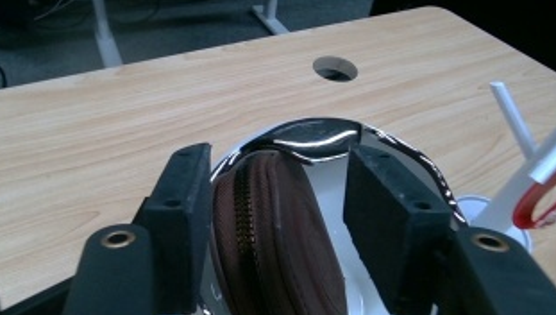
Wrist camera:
Say whether pixel <547, 179> sits closer to the lens than the brown zip pouch @ <276, 271> does. (yes/no)
Answer:
no
Of pixel <163, 38> and pixel <11, 110>, which one is farther from the camera?
Answer:
pixel <163, 38>
Tell me which of pixel <79, 147> and pixel <510, 194> sits nearer to the lens.
Answer:
pixel <510, 194>
16 cm: is pixel <231, 136> farther than that from the camera? (yes/no)
Answer:
yes
distance camera pixel <208, 85>
(in cm)
Answer:
~38.3 cm
Estimate the distance that separates pixel <231, 136> and the brown zip pouch @ <276, 271>. (in cm)
Answer:
~22.2 cm
